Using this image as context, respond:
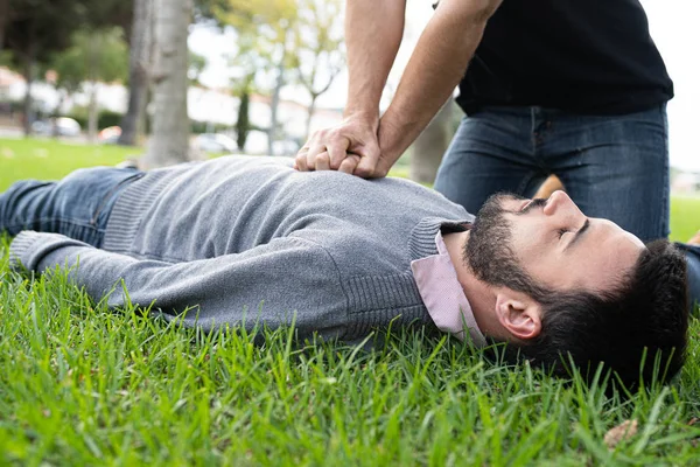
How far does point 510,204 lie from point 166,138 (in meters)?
7.17

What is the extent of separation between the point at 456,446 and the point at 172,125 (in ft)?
26.3

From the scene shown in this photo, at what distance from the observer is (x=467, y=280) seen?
2264 millimetres

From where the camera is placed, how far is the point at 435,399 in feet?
5.47

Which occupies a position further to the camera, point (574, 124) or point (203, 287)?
point (574, 124)

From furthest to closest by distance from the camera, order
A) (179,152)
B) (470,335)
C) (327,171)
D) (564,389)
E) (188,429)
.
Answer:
(179,152)
(327,171)
(470,335)
(564,389)
(188,429)

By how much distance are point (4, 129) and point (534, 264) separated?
4777 cm

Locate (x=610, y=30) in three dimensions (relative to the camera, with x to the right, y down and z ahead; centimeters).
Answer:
(123, -96, 328)

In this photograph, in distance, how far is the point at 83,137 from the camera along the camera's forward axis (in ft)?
147

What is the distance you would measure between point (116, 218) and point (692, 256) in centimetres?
267

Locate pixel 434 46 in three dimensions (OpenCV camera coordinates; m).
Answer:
(0.33, -0.72, 2.67)

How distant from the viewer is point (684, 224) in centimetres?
845

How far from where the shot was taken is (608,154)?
3293 millimetres

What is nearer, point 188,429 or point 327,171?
point 188,429

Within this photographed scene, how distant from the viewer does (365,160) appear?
2.77 m

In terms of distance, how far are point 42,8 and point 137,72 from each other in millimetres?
7204

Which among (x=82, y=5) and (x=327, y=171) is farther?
(x=82, y=5)

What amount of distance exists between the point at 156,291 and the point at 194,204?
747 millimetres

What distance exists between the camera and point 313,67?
24984 millimetres

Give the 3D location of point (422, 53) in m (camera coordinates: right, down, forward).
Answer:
(0.28, -0.70, 2.71)

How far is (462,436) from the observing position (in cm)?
147

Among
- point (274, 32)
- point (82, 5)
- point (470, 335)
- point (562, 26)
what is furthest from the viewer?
point (82, 5)

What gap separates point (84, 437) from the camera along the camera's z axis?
4.36 feet
